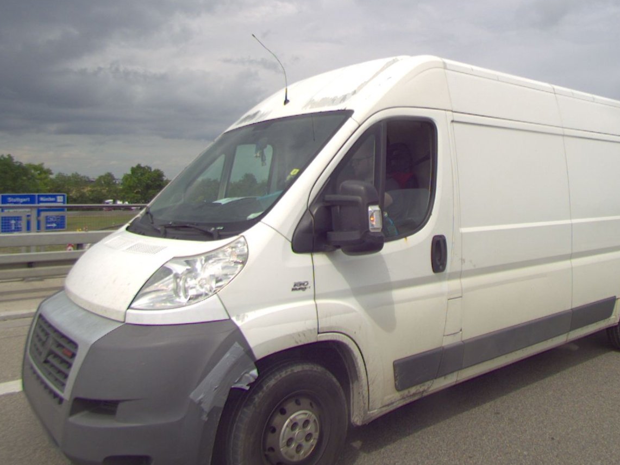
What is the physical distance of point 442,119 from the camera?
334 cm

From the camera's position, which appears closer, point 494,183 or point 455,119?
point 455,119

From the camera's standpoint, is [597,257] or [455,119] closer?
[455,119]

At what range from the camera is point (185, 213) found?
14.0ft

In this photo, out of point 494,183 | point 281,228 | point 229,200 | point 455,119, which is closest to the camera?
point 281,228

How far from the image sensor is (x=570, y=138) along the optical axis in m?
4.25

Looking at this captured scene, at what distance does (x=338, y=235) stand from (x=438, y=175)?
119 centimetres

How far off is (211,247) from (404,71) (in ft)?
5.49

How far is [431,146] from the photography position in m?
3.98

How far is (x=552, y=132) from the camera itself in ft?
13.4

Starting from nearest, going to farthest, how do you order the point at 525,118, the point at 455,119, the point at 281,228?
1. the point at 281,228
2. the point at 455,119
3. the point at 525,118

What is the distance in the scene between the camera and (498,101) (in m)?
3.73

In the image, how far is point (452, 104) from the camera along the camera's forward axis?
3427mm

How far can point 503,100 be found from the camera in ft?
12.3

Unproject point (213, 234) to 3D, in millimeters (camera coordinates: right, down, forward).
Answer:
(-567, 11, 3289)

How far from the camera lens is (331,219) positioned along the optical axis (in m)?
2.88

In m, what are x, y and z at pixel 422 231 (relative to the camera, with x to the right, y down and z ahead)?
(0.69, -0.01, 3.25)

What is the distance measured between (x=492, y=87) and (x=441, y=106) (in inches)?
23.6

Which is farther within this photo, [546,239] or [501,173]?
[546,239]

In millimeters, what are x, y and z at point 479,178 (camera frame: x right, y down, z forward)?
(1136, -342, 3522)

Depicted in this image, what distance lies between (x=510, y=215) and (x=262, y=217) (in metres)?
1.77

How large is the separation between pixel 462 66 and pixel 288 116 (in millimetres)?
1397

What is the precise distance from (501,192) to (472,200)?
0.36 m
